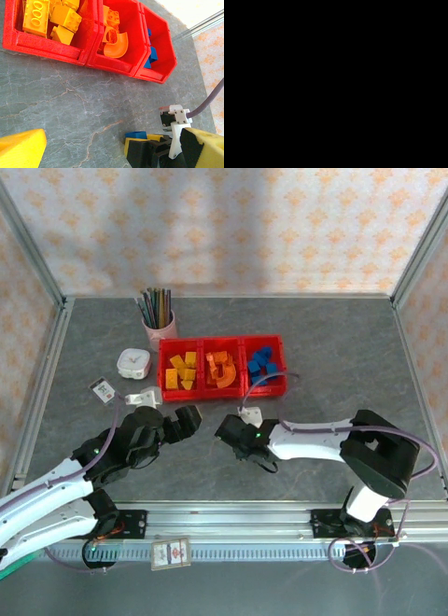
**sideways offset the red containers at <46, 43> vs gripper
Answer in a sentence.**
Seen from the wrist camera, the red containers at <46, 43> is offset from the fingertips by 98 mm left.

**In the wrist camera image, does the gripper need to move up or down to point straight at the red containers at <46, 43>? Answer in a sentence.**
To be aimed dead at the red containers at <46, 43>, I should move in my camera view up.

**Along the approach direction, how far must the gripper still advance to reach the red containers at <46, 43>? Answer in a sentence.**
The approach-axis offset between the TCP and the red containers at <46, 43> is 136 mm.

